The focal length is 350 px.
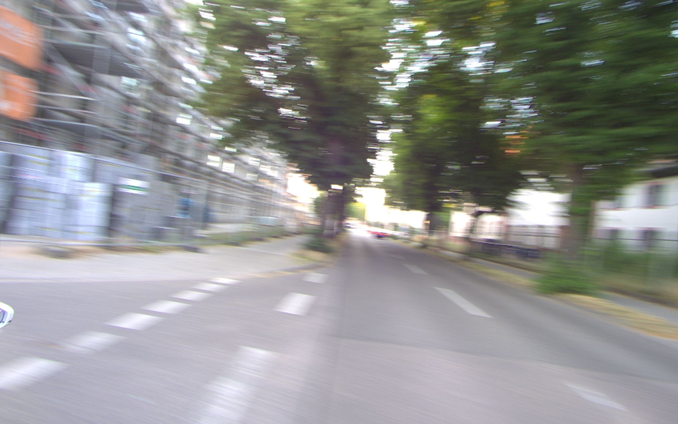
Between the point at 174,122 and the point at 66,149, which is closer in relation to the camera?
the point at 66,149

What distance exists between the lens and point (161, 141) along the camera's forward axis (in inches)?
1009

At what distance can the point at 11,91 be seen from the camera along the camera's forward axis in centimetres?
1287

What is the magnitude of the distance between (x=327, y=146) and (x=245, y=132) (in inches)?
148

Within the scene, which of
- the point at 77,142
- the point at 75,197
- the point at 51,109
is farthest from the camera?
the point at 77,142

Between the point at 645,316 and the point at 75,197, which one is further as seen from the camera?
the point at 75,197

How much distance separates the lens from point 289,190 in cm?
7138

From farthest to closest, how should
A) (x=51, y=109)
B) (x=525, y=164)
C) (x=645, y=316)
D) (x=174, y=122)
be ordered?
(x=174, y=122) > (x=525, y=164) > (x=51, y=109) > (x=645, y=316)

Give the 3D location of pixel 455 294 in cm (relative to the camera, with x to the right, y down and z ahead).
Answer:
(309, 189, 941)

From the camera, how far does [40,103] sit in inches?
559

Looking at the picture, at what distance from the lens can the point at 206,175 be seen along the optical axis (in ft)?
108

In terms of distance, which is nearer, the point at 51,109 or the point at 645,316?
the point at 645,316

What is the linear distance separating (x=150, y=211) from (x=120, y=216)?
1787mm

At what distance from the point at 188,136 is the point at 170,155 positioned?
2642 mm

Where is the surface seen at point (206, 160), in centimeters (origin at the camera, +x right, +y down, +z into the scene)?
(-1247, -540, 3230)

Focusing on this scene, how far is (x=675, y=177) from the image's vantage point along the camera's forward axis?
2146cm

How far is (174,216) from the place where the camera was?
641 inches

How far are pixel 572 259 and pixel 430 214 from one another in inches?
883

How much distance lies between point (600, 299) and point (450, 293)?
15.8ft

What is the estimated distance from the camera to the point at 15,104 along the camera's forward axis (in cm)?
1302

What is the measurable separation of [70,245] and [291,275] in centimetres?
821

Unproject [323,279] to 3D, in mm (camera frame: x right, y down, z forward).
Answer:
(-466, 1556, 9721)

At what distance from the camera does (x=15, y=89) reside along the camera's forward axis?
13.0m
